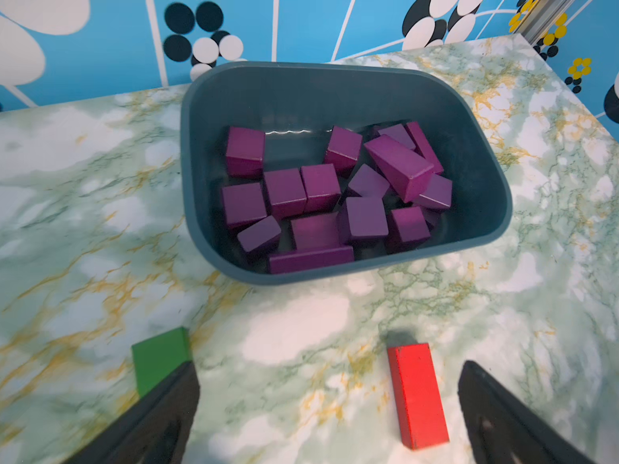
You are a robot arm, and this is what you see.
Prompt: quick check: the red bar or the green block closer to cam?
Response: the green block

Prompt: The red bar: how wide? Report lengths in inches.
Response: 1.3 inches

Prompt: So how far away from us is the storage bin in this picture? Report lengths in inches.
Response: 10.3 inches

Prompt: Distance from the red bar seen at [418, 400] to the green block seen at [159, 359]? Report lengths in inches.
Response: 6.9 inches

